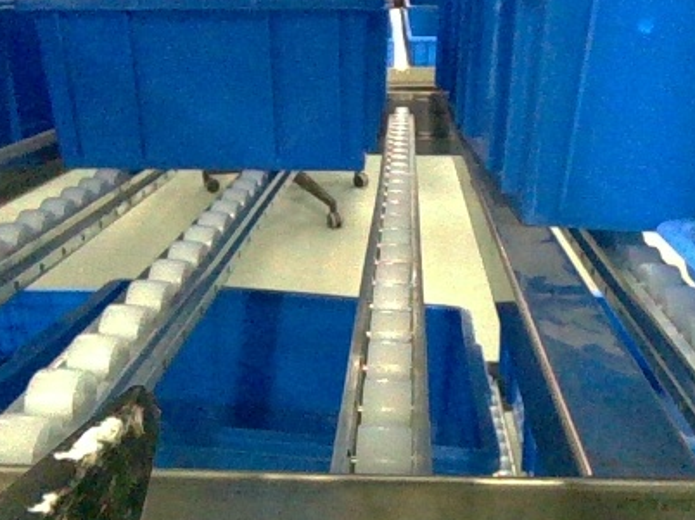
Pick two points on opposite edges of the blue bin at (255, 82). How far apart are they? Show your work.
Physical size ≈ 31.8 cm
Edges: (49, 82), (384, 82)
Apparent size = 384 - 49 = 335 px
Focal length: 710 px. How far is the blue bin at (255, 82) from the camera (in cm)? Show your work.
Distance = focal length · physical size / apparent size = 710 · 31.8 / 335 = 67.4 cm
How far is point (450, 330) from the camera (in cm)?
90.3
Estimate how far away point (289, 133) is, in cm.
69.3
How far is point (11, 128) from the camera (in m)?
0.713
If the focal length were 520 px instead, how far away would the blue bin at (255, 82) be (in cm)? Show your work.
Distance = focal length · physical size / apparent size = 520 · 31.8 / 335 = 49.4 cm
